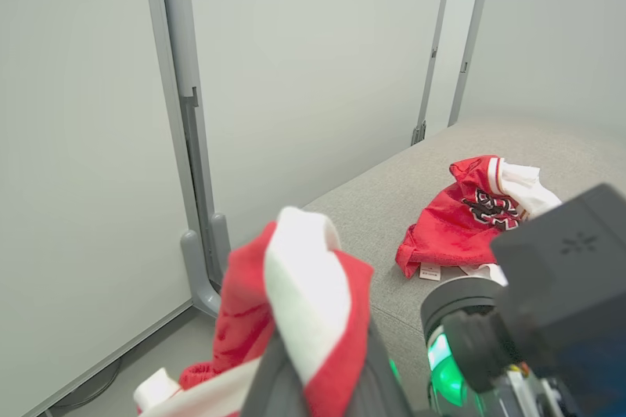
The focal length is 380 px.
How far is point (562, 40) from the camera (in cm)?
111.2
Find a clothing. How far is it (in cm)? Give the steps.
Position in the image: (495, 197)
Endpoints: (404, 273), (525, 166)
Size in the image = √((525 − 404)² + (273 − 166)²) = 162 px
Physical size ≈ 20.7 cm
Depth = focal length × physical size / size in the image = 380 × 20.7 / 162 = 48.6 cm
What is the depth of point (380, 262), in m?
0.498
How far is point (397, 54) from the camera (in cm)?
115.8
